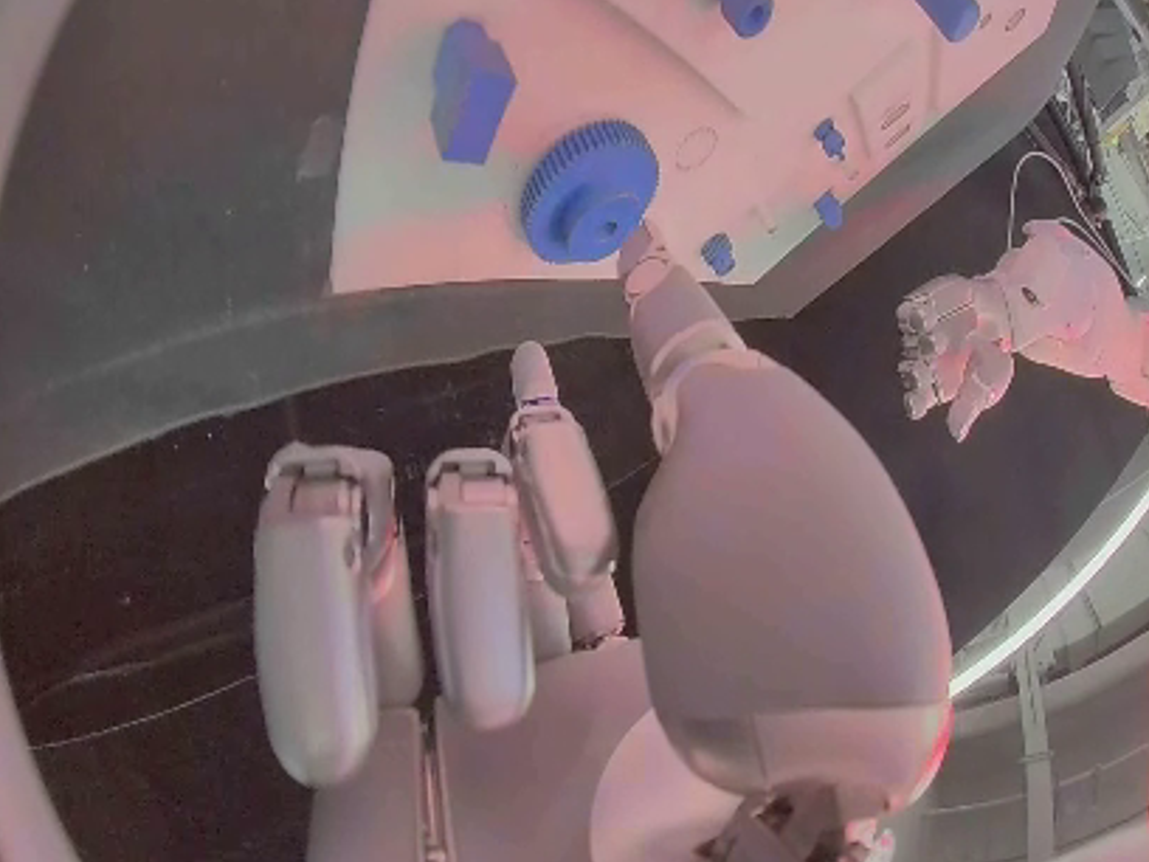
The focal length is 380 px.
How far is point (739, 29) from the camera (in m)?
0.079
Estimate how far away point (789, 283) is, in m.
0.487
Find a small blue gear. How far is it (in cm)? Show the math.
Pixel: (595, 184)
Endpoints: (534, 250), (645, 138)
Size in pixels = √((645 - 534)² + (250 - 138)²) = 158 px
Physical size ≈ 5.6 cm
Depth = focal length · physical size / size in pixels = 380 · 5.6 / 158 = 13.5 cm
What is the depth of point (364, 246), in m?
0.110
